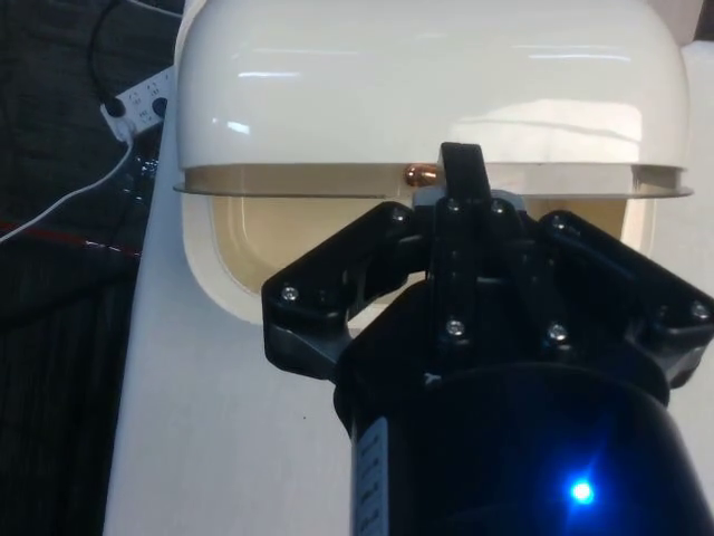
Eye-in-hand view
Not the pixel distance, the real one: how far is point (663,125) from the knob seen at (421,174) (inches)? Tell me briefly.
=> Roughly 5.3 inches in a straight line.
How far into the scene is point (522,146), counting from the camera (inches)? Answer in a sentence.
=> Point (522,146) sits about 14.5 inches away.
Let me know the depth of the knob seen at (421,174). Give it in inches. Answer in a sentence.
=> It's roughly 14.5 inches from the lens.
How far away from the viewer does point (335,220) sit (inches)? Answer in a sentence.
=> I'd estimate 25.0 inches.
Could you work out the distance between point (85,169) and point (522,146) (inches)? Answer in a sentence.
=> I get 49.7 inches.
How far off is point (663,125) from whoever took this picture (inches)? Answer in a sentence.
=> I'd estimate 14.7 inches.
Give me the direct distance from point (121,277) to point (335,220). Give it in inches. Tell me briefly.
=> Approximately 29.7 inches.
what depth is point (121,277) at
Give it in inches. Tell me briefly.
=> Looks like 49.7 inches.
